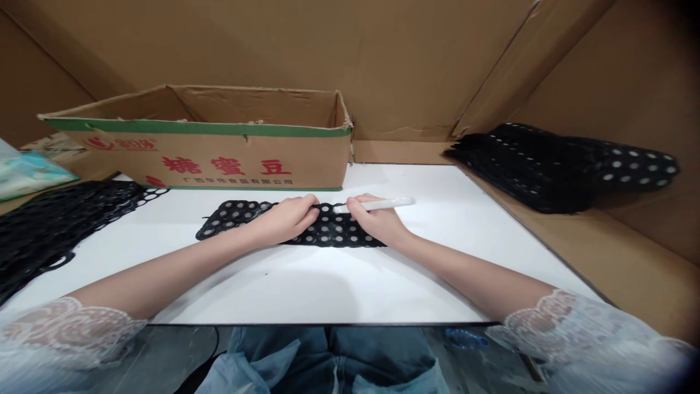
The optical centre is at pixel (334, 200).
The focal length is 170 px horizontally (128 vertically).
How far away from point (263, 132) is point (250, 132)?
18 mm

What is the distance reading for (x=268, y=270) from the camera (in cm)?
22.5

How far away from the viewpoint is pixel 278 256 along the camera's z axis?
24.1 cm

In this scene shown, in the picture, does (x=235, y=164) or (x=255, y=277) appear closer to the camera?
(x=255, y=277)

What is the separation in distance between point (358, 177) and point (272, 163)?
209mm

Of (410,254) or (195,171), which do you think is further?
(195,171)

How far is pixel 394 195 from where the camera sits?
1.200 feet

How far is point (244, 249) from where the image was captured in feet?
0.686

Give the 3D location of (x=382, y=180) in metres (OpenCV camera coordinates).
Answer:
(0.113, -0.063, 0.406)

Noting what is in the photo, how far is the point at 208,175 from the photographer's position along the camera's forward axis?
1.035ft

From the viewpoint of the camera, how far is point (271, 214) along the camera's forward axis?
0.238 metres

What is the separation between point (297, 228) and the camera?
0.760 ft

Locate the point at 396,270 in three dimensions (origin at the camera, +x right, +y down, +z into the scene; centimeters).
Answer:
(8.2, 12.3, 22.8)

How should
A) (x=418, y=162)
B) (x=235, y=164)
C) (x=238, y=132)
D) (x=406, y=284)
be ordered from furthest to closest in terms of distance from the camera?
1. (x=418, y=162)
2. (x=235, y=164)
3. (x=238, y=132)
4. (x=406, y=284)

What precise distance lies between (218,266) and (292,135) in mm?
241

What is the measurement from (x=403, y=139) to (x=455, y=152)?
0.163 m

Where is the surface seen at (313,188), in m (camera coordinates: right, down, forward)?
(-0.043, -0.032, 0.346)

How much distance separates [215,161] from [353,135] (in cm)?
41.6

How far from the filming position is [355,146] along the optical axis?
0.531m

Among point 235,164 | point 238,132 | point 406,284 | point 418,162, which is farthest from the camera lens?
point 418,162

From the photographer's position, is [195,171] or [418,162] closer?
[195,171]

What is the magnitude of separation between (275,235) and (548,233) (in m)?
0.425

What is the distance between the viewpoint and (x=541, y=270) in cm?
24.5
